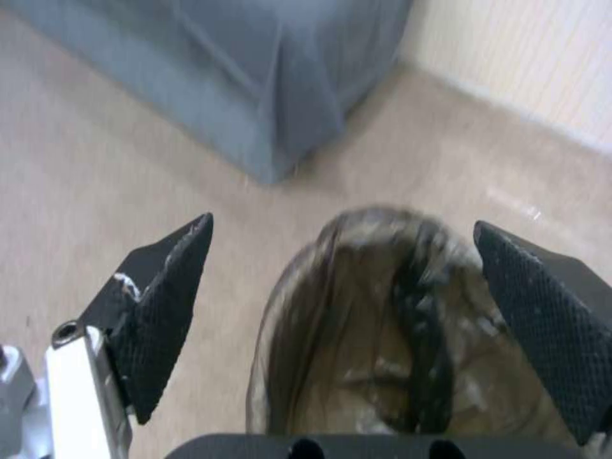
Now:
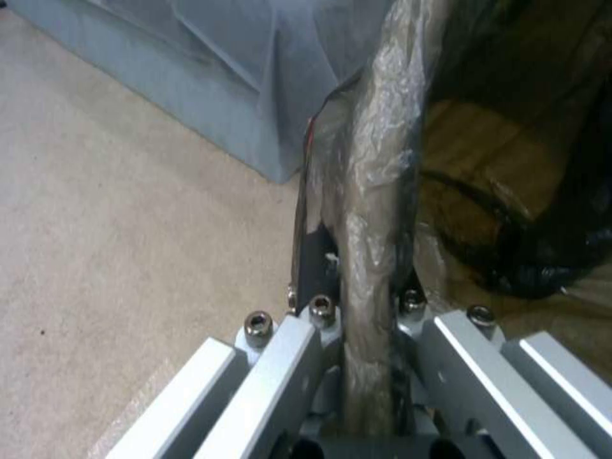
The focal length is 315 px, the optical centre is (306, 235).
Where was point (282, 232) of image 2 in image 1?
[273, 233]
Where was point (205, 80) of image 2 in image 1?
[200, 81]
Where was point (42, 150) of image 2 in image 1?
[16, 134]
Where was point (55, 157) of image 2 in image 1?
[31, 142]
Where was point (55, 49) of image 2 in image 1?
[24, 28]
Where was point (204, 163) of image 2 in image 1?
[194, 162]
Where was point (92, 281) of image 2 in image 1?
[81, 272]
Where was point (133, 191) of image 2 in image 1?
[120, 184]
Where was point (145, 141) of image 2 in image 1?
[131, 135]
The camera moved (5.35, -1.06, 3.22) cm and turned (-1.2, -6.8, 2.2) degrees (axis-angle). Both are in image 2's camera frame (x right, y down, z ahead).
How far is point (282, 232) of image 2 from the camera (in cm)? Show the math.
Match in image 1: (273, 233)
Lens distortion: small
With the camera's turn undone = (273, 233) rotated by (1.2, 6.8, -2.2) degrees = (310, 227)
Disparity in x = 310 − 282 = 28 px
Pixels from centre = 310 − 306 = 4 px
Depth = (focal length × move right − pixels from centre × move ahead) ÷ disparity = (315 × 5.35 − 4 × 3.22) ÷ 28 = (1685.25 − 12.88) ÷ 28 = 1672.37 ÷ 28 = 59.7 cm
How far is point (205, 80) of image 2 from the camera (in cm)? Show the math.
Match in image 1: (200, 81)
Lens distortion: small, but non-square pixels can throw off triangulation
Depth ≈ 63.3 cm
